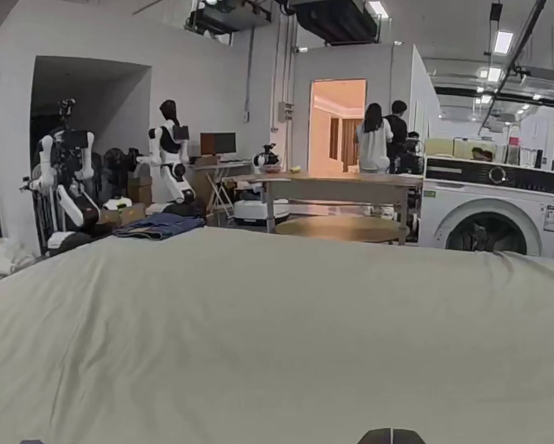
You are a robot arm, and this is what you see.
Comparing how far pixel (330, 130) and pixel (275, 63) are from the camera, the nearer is pixel (275, 63).
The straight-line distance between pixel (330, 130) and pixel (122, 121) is 4.21 m.
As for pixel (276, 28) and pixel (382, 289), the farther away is pixel (276, 28).
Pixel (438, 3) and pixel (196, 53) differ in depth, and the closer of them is pixel (196, 53).
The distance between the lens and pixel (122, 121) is 5.21 m.
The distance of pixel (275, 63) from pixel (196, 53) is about 1.47 m.
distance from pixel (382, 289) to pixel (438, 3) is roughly 9.11 m
